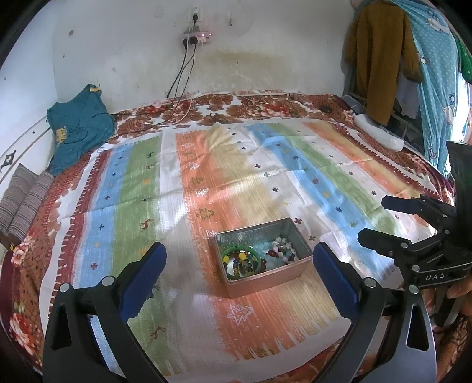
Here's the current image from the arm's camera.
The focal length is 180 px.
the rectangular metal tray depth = 33.0cm
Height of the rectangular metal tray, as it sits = 5.8cm
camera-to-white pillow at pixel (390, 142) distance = 74.7cm
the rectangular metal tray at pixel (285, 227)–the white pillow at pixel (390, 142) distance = 96.5cm
